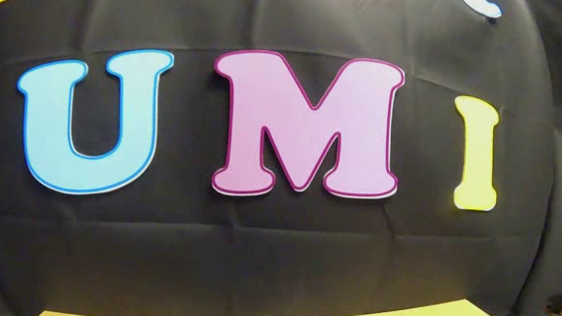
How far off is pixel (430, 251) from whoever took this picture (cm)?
The camera is 63.1 centimetres from pixel (430, 251).
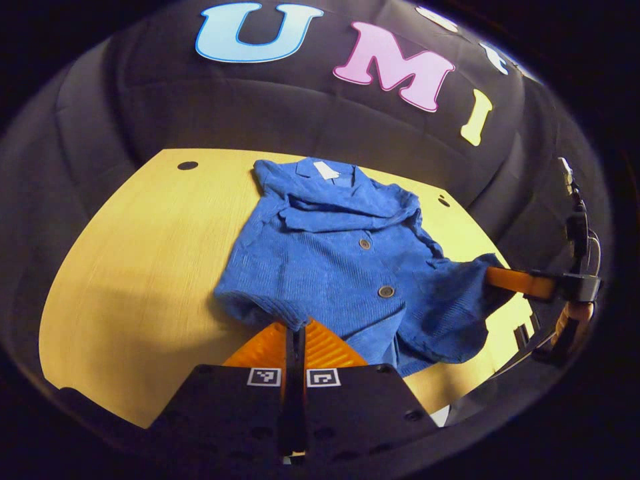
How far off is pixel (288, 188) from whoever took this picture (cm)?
The camera is 36.7 centimetres from pixel (288, 188).
